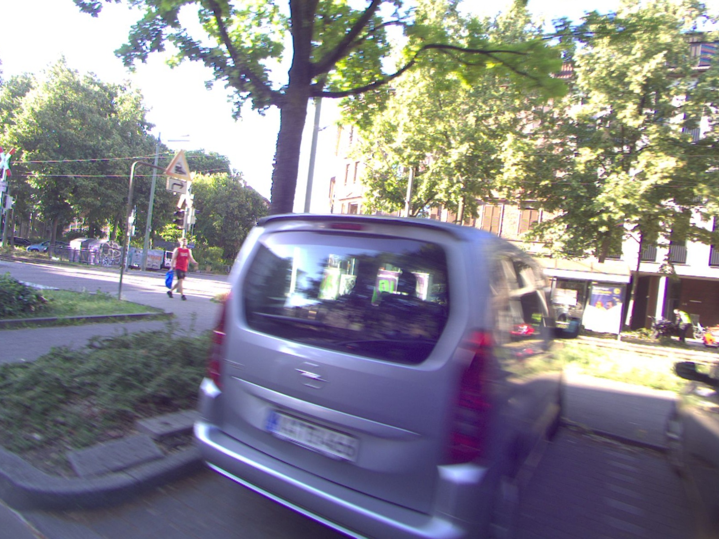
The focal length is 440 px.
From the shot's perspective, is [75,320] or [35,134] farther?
[35,134]

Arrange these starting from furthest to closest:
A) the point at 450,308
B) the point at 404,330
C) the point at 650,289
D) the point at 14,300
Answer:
the point at 650,289
the point at 14,300
the point at 404,330
the point at 450,308

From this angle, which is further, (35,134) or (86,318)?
(35,134)

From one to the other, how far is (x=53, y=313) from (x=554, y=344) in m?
7.99

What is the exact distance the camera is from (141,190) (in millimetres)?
37803

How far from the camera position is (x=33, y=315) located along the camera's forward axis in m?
7.23

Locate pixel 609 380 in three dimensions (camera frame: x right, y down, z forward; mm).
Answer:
(4463, 1917, 8033)

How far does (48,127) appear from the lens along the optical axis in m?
31.1

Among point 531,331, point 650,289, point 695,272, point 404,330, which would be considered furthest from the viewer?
point 650,289

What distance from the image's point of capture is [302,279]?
322 centimetres

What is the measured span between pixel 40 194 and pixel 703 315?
4836cm

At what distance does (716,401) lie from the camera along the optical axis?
3.55m

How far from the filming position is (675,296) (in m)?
37.2

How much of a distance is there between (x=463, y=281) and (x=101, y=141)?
1505 inches

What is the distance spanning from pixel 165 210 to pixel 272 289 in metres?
41.6

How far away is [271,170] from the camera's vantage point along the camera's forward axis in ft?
19.4

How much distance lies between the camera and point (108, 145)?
33.0 meters

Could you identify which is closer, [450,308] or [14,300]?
[450,308]

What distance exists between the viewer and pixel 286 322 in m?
2.63

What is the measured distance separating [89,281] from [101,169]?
22.2 m

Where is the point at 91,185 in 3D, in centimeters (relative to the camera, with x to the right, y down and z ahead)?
(-1932, -584, 3157)

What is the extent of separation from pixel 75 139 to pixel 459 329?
38.5 metres

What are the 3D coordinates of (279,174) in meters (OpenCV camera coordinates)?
(-1.05, -1.19, 5.79)
